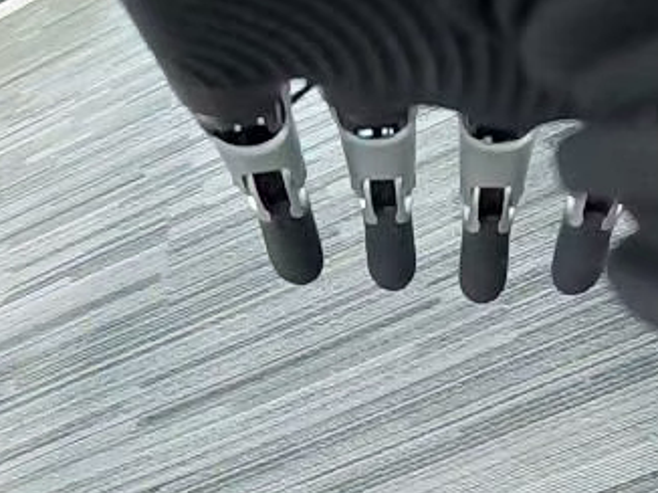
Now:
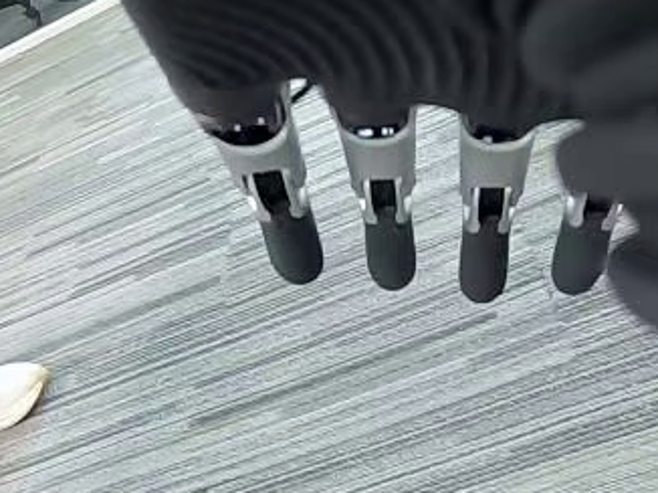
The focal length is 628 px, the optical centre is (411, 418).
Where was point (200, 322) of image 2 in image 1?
[143, 320]
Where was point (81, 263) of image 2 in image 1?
[14, 267]
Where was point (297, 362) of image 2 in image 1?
[245, 356]
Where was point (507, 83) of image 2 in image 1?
on the gripper
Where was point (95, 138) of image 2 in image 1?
[22, 137]
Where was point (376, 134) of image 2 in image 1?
on the gripper
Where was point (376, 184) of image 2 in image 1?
on the gripper
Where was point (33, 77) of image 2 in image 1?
out of view
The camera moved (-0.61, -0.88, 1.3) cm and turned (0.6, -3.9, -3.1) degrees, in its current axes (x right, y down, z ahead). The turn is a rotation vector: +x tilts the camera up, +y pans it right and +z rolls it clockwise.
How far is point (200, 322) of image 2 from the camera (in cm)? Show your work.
Match in image 1: (143, 320)
Lens distortion: small
Corrected for the turn = (143, 320) rotated by (-0.6, 3.9, 3.1) degrees = (198, 316)
Disparity in y = 316 - 322 = -6 px, too small to triangulate
Estimated depth ~ 83.1 cm
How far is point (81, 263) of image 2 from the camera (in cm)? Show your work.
Match in image 1: (14, 267)
Lens distortion: small
Corrected for the turn = (14, 267) rotated by (-0.6, 3.9, 3.1) degrees = (80, 260)
Disparity in y = 260 - 263 = -3 px, too small to triangulate
Estimated depth ~ 99.8 cm
